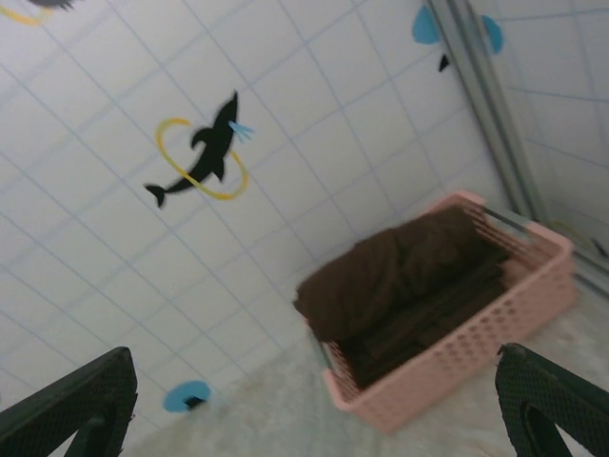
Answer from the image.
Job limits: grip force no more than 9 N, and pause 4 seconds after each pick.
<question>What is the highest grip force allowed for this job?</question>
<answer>9 N</answer>
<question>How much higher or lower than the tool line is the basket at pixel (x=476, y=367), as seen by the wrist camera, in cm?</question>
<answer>A correction of 24.8 cm down.</answer>
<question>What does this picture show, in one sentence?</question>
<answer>A pink plastic basket holding dark brown cloth sits by a white tiled wall decorated with dolphin pictures, with two dark gripper fingers at the bottom corners.</answer>
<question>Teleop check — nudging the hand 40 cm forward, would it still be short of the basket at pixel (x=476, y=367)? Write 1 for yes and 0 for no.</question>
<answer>0</answer>
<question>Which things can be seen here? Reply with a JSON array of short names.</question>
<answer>["pink plastic basket", "dark brown cloth", "white tiled wall", "dolphin pictures", "metal post", "pale floor", "two dark gripper fingers"]</answer>
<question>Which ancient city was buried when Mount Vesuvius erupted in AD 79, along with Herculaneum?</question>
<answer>The city of Pompeii was buried by the eruption.</answer>
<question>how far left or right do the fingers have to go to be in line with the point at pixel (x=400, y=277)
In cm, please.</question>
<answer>11.6 cm to the right.</answer>
